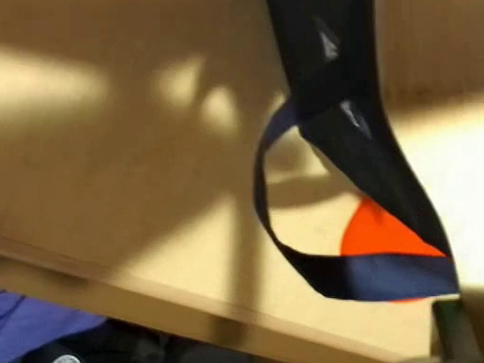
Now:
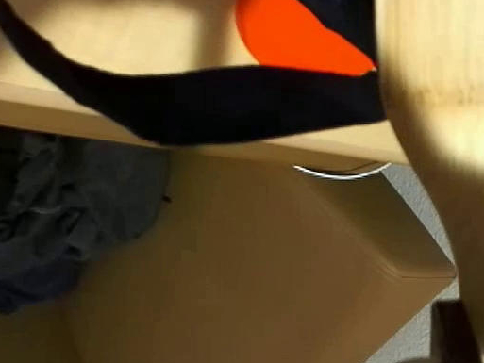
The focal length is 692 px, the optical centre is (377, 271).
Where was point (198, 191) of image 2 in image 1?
out of view
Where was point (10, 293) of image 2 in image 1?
out of view
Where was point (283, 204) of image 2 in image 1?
out of view
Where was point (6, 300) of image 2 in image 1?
out of view
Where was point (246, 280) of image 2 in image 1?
out of view
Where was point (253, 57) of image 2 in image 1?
hidden
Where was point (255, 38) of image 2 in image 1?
hidden
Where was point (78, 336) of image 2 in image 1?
out of view
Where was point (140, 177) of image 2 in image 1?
out of view
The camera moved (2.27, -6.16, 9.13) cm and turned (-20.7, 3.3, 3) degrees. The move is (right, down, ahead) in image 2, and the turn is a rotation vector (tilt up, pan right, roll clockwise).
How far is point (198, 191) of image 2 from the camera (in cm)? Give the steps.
Same point in image 1: out of view, so can't triangulate
Estimated depth ≈ 90.5 cm
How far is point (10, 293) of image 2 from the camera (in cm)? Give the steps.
Same point in image 1: out of view, so can't triangulate
Estimated depth ≈ 99.8 cm
